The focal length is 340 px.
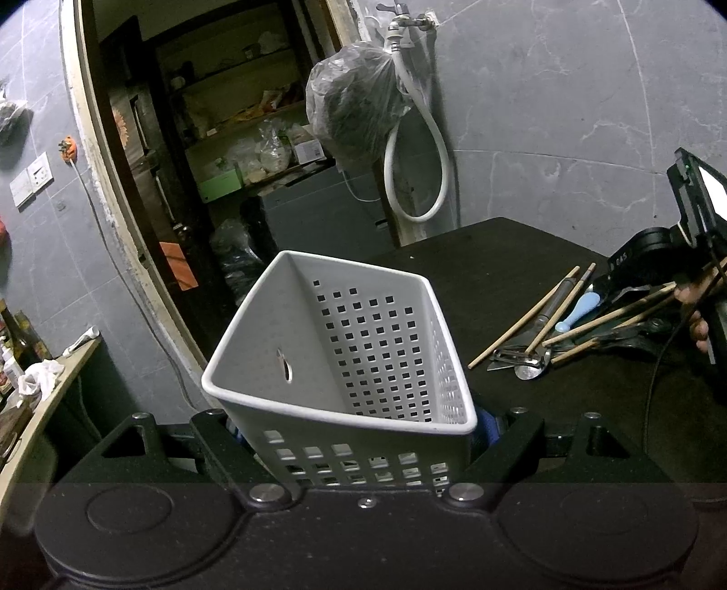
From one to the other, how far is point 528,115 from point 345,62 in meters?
0.370

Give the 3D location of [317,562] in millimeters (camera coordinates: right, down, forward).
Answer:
(-8, 40, 43)

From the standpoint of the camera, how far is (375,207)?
48.53 inches

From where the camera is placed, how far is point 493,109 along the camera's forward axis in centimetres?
54.2

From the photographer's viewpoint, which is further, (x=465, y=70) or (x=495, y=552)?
(x=465, y=70)

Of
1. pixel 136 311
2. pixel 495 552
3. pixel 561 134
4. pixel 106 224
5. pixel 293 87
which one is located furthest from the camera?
pixel 293 87

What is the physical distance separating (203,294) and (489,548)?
1816 millimetres

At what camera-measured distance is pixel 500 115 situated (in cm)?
53.5

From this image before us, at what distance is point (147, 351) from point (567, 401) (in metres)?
1.033

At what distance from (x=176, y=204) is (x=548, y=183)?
1.569m

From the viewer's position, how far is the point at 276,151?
1.837 meters

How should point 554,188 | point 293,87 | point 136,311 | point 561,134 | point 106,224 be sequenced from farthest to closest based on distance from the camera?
1. point 293,87
2. point 136,311
3. point 106,224
4. point 554,188
5. point 561,134

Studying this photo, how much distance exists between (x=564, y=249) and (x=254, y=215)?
1.696m

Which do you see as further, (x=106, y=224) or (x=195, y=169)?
(x=195, y=169)

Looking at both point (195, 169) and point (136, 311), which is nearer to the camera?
point (136, 311)

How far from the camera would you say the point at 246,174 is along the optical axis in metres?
1.844

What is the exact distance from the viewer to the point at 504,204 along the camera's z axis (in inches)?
26.09

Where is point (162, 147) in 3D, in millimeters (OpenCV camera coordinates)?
(-981, -794, 1262)

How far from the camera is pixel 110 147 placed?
658mm

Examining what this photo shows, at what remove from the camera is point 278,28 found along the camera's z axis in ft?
4.811

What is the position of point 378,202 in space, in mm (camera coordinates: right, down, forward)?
(38, -417, 1230)

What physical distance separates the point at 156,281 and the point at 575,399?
0.991 m

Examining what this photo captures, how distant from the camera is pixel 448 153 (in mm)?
801
